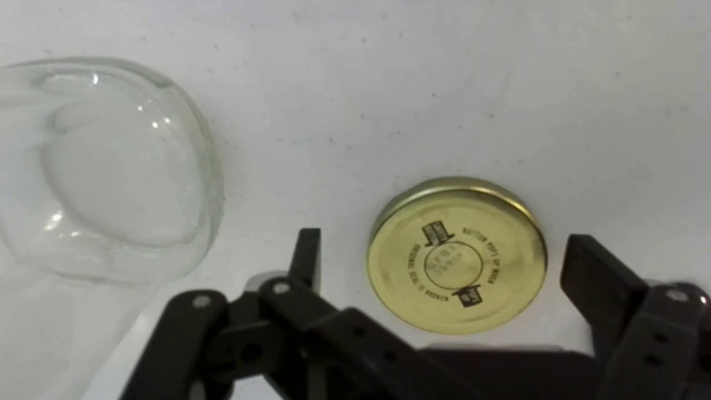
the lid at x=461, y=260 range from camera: 165 mm.
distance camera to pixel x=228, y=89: 159 mm.
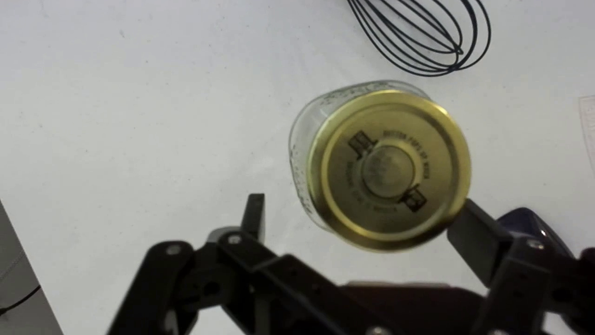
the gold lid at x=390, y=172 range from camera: 122 mm.
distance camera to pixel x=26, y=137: 335 mm.
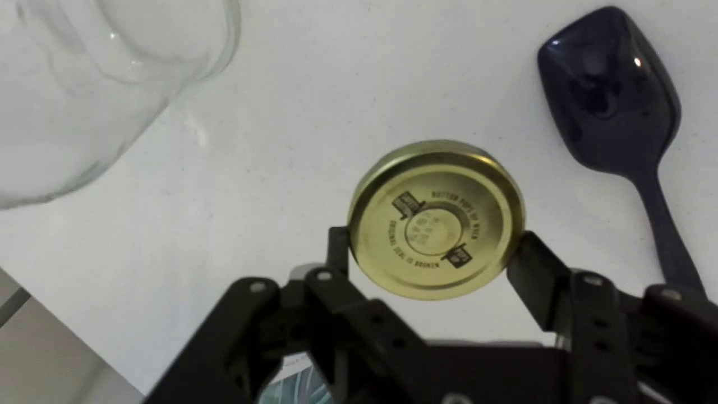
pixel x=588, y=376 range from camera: 75 mm.
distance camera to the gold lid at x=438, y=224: 153 mm.
